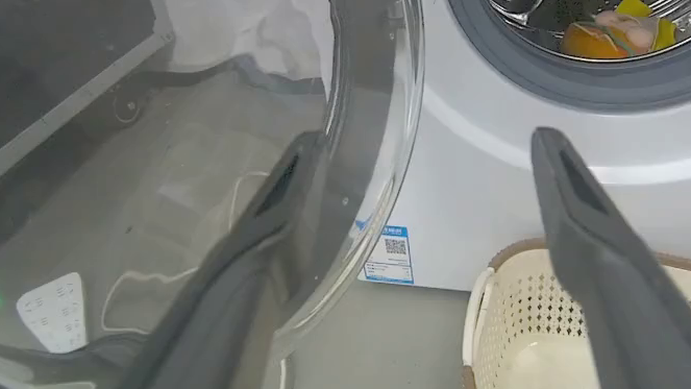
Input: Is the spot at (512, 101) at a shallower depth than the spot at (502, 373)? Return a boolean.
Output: true
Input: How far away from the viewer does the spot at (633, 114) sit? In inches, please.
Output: 18.4
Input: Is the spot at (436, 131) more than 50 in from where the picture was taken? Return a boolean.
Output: false
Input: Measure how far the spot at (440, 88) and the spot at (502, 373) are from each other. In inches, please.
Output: 13.7
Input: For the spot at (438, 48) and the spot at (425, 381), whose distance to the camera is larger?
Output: spot at (425, 381)
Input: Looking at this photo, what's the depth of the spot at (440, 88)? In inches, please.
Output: 20.4
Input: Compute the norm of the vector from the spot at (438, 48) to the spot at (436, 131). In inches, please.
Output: 3.6
